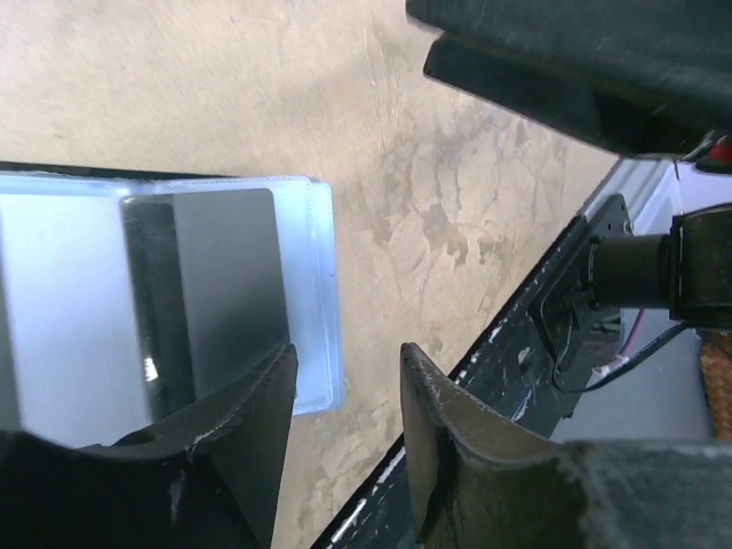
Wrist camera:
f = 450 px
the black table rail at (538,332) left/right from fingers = Right: 141 millimetres.
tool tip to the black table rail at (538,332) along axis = 123 millimetres.
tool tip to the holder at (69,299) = 93 millimetres.
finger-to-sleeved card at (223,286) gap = 58 millimetres.
